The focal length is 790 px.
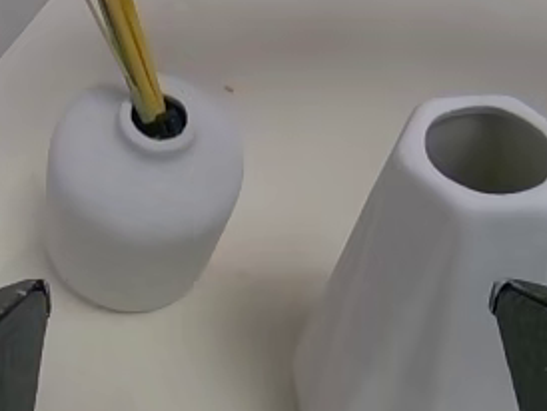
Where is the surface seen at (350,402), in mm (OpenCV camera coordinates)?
(23, 60, 237)

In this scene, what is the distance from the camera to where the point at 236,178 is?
30.1cm

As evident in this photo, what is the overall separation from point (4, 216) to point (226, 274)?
10.9 centimetres

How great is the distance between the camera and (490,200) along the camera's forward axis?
0.596 feet

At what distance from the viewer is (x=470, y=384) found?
0.220 m

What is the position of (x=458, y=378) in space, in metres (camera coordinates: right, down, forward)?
(0.050, 0.048, 0.218)

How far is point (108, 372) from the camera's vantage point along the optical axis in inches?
11.83

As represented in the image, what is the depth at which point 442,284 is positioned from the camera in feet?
0.641

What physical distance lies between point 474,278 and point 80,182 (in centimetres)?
14.0

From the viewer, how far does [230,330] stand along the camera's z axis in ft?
1.034

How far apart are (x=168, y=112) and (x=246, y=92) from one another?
0.468 ft

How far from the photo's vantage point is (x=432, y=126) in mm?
198

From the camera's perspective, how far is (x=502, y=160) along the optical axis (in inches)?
8.08

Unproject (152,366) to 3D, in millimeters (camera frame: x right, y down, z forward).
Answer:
(-48, 64, 303)

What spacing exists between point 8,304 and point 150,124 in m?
0.188

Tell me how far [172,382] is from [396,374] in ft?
0.358

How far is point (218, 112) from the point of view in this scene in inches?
11.65
